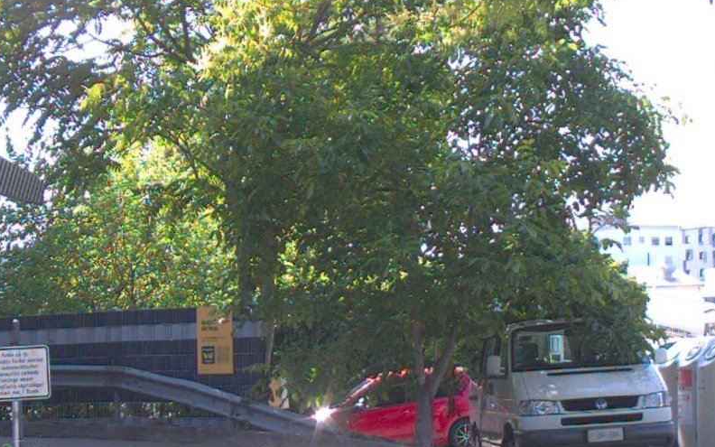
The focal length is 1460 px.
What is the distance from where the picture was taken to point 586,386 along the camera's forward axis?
16280mm

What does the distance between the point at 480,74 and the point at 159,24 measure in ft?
15.7

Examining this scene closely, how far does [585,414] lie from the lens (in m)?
16.1

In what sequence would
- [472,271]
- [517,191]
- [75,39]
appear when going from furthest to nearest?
[75,39], [517,191], [472,271]

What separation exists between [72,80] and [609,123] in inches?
285

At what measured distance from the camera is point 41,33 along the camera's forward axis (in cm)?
1884

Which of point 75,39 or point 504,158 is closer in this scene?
point 504,158

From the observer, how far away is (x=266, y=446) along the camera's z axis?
680 inches

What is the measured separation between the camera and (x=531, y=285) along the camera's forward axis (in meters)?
15.7

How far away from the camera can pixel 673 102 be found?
18991 mm

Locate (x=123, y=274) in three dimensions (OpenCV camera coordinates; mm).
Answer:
(-4021, 821, 24930)

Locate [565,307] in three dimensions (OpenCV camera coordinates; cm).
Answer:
(239, 92, 1684)

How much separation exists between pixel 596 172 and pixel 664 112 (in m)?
1.94

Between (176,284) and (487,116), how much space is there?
437 inches

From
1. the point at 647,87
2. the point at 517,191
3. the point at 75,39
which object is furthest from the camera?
the point at 75,39

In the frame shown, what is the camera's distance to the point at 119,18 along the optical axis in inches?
779

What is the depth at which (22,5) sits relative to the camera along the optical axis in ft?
61.4

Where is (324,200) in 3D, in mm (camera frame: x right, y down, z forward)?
(-369, -256, 16492)

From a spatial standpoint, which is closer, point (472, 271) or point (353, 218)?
point (472, 271)

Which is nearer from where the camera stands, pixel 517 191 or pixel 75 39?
pixel 517 191

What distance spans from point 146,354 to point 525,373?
5.55 metres

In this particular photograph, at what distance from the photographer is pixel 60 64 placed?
20060 millimetres

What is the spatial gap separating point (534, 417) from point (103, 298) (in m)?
11.5
